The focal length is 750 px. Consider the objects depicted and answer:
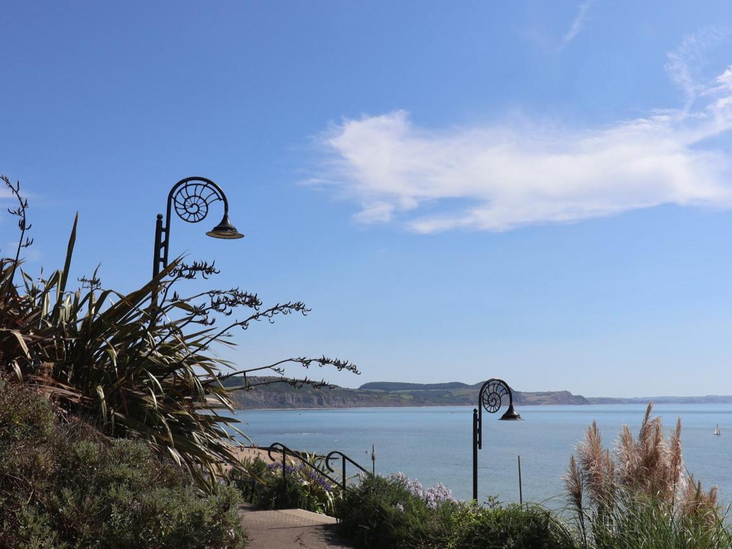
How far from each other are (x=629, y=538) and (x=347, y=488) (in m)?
7.09

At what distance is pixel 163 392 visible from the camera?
8.30m

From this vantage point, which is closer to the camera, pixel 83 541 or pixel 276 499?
pixel 83 541

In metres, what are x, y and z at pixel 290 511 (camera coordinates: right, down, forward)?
(-1.29, 4.08, 12.75)

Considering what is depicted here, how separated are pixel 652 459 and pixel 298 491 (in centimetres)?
781

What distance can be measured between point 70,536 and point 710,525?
5278 millimetres

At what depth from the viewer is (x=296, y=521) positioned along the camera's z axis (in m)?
11.9

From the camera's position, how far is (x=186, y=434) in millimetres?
8355

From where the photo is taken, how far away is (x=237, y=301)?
9.46 meters

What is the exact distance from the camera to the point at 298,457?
14.3 meters

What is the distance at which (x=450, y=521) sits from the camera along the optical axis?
9.40m

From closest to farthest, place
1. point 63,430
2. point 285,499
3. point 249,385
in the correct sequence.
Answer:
point 63,430, point 249,385, point 285,499

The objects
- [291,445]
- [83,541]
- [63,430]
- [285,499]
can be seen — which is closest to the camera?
[83,541]

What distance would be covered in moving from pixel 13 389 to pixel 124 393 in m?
2.33

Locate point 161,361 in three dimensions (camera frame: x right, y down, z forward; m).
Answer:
(-2.30, 0.99, 8.52)

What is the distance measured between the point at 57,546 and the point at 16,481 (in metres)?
0.62

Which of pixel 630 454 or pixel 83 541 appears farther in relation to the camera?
pixel 630 454

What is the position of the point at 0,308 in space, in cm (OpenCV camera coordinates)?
(-375, 36, 788)

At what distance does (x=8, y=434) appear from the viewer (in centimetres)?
541

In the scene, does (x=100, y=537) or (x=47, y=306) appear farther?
(x=47, y=306)

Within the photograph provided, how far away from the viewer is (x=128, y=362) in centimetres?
830

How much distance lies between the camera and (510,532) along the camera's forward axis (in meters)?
7.69

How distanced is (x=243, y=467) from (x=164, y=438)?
1.77 m
